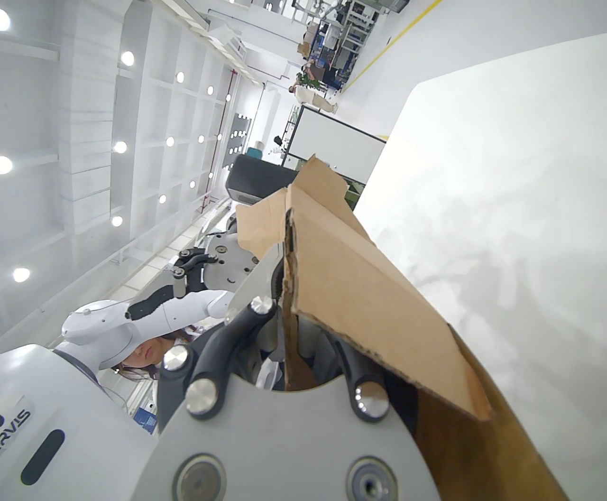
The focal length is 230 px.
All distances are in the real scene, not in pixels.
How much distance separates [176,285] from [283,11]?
6.183m

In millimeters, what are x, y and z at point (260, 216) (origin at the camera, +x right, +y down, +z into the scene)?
(-27, -16, 156)

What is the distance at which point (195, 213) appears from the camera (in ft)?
21.686

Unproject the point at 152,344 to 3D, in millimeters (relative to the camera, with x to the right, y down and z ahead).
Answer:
(-554, 396, 815)

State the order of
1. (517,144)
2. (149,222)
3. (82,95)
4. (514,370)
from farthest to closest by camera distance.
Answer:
1. (149,222)
2. (82,95)
3. (517,144)
4. (514,370)

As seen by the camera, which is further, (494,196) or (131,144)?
(131,144)

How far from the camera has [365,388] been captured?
2.20 inches

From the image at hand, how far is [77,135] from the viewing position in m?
3.411

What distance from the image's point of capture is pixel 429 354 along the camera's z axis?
0.227 ft

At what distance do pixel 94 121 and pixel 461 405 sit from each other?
5.409m

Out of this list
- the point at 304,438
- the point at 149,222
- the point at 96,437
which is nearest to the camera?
the point at 304,438

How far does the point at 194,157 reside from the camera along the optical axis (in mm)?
5973

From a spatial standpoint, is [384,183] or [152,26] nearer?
[384,183]

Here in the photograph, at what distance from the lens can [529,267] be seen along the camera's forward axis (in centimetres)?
16.6

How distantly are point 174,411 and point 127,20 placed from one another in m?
5.658

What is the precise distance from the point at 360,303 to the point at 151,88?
18.751 feet

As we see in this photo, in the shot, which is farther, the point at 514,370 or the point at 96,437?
the point at 96,437

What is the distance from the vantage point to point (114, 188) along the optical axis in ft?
14.334

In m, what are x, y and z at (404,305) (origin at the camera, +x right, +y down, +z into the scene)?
(0.037, 0.024, 0.080)

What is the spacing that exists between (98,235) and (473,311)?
5.761 metres

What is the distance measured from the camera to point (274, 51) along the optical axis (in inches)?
172.73

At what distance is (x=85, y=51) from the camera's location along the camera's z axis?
297.8 cm

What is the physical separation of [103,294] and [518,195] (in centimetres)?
620.3
